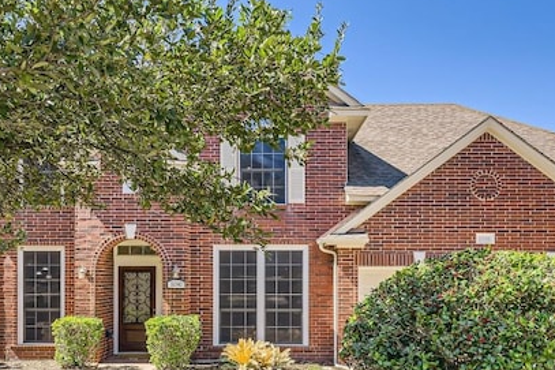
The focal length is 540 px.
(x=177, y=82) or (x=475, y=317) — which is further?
(x=177, y=82)

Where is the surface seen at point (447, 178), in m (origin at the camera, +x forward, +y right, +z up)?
(11.65, 3.58, 0.13)

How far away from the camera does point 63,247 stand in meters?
12.5

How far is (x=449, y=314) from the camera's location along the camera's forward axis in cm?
398

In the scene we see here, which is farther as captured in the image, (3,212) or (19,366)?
(19,366)

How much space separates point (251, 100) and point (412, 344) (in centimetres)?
295

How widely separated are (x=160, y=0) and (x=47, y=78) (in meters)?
0.94

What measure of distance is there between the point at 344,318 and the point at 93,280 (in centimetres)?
557

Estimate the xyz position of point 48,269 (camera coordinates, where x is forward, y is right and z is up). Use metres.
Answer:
(12.41, -5.34, -1.97)

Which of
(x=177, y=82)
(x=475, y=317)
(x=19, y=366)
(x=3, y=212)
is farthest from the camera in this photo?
(x=19, y=366)

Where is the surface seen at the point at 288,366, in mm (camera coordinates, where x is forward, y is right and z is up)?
(10948, 224, -3721)

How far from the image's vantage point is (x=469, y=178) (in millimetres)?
11634

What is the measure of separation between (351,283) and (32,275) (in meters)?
7.34

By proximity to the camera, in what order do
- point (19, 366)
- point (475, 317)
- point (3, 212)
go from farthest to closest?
1. point (19, 366)
2. point (3, 212)
3. point (475, 317)

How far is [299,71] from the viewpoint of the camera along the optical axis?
5610mm

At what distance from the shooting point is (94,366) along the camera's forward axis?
11.2 m

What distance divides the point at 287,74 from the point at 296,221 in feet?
23.2

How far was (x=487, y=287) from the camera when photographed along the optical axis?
412 cm

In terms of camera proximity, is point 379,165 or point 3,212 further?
point 379,165

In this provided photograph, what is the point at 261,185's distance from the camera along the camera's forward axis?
12.5m

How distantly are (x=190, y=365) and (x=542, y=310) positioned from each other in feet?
29.0

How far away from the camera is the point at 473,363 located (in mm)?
3730

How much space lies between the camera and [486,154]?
11659mm
